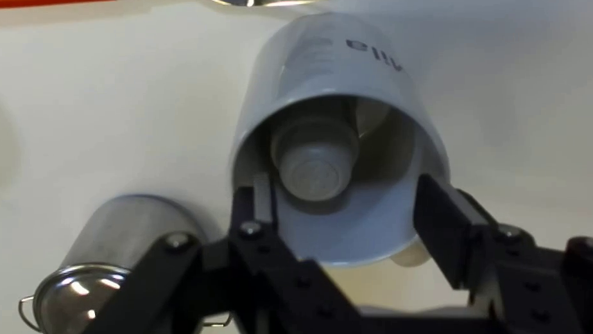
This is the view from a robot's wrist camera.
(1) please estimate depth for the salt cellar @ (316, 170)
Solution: ~20.0 cm
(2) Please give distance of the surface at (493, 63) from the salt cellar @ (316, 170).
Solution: ~12.1 cm
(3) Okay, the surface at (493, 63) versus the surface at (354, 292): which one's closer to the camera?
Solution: the surface at (493, 63)
